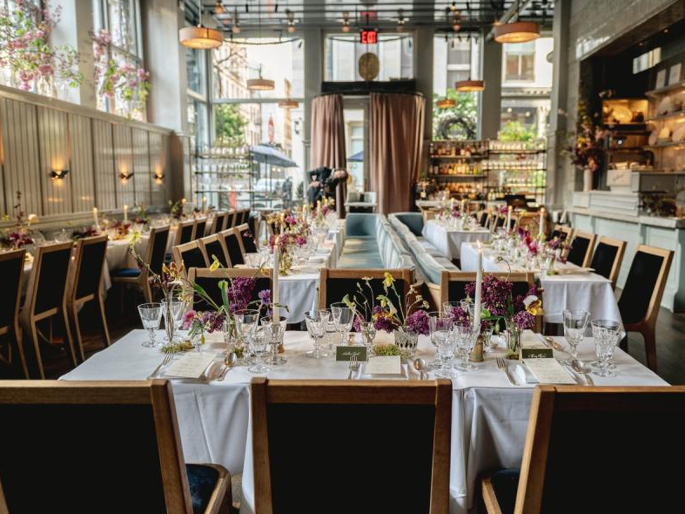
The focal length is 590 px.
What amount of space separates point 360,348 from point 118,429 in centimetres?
103

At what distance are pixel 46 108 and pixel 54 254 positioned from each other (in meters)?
4.36

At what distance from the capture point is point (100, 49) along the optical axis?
9.46m

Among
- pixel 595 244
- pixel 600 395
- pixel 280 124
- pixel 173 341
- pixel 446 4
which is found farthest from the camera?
pixel 280 124

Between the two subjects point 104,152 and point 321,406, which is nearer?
point 321,406

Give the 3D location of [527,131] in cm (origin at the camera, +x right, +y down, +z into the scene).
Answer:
(461, -312, 1455)

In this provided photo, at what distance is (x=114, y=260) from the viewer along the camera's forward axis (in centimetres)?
606

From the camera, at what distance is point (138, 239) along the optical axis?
6.41 metres

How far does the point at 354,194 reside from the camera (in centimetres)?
1303

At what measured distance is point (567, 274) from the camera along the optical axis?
4151mm

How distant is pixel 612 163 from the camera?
9.77 m

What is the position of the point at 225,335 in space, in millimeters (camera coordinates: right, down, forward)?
(-451, 305, 2285)

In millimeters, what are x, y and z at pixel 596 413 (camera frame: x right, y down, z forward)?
(542, 333, 1234)

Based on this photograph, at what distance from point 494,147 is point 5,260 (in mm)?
11030

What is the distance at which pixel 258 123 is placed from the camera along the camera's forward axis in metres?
14.8

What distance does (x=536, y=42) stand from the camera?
14.3 meters

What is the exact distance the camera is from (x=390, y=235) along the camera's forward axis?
5417mm

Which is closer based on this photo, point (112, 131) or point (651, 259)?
point (651, 259)

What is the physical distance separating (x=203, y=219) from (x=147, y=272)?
7.42 ft

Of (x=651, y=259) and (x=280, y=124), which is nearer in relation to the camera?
(x=651, y=259)

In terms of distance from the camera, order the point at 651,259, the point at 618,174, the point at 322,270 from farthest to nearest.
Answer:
the point at 618,174 > the point at 651,259 > the point at 322,270

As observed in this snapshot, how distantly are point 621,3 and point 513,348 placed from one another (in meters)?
7.76

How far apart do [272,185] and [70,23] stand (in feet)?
24.1
